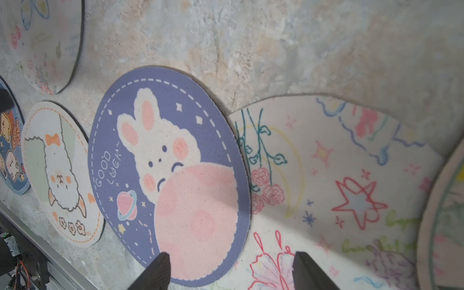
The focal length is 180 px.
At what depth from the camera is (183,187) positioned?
5.83 inches

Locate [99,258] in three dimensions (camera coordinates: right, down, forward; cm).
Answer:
(-17.1, 13.6, 23.1)

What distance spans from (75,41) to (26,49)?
0.103 m

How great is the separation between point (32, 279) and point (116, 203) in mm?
323

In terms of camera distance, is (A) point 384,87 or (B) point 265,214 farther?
(B) point 265,214

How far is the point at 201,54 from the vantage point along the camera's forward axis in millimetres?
124

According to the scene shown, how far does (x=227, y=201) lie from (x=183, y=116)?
0.067 meters

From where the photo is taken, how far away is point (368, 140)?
90 mm

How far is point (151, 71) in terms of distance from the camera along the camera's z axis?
14.4 centimetres

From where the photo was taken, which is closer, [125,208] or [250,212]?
[250,212]

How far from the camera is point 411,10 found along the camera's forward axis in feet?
0.258

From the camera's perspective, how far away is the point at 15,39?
9.01 inches

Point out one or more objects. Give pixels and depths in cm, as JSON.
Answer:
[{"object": "bunny coaster", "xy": [164, 163], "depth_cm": 15.3}]

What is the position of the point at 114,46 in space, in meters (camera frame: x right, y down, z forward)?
(-0.099, -0.077, 0.158)

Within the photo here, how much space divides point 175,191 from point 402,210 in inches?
5.77

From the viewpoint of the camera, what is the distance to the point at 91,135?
193 mm

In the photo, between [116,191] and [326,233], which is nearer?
[326,233]

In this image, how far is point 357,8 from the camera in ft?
0.282
